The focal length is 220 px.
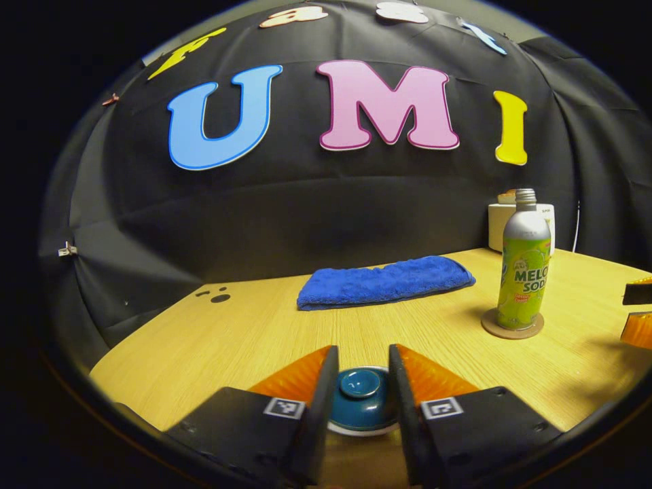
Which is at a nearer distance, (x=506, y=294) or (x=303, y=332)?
(x=506, y=294)

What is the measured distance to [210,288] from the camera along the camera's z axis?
0.595 m

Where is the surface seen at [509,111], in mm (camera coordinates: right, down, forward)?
(582, -537, 396)

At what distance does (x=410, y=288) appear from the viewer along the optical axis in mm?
365

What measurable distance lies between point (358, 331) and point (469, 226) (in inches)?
19.72

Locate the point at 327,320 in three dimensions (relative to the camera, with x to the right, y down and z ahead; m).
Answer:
(-0.002, 0.141, 0.341)

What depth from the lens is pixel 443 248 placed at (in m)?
0.564

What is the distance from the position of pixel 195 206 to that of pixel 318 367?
55.7 cm

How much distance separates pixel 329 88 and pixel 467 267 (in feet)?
2.035

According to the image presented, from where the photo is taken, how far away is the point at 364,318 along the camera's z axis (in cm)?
32.7

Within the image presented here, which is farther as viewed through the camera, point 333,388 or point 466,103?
point 466,103

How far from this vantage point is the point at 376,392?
0.327 feet

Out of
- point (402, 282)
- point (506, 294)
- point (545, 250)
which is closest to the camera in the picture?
point (545, 250)

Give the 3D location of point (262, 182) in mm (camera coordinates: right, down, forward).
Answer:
(-157, -168, 492)

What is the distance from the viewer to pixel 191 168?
45.4 centimetres

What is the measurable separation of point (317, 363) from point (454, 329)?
21.7 cm

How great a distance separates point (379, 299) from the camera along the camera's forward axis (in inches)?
14.43

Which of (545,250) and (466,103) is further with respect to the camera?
(466,103)

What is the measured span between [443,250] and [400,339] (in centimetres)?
42.2

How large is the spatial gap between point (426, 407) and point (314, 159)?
1.717ft

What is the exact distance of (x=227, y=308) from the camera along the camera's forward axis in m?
0.435

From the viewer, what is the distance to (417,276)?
0.403 metres

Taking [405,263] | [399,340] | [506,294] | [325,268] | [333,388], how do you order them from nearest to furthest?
[333,388], [506,294], [399,340], [405,263], [325,268]
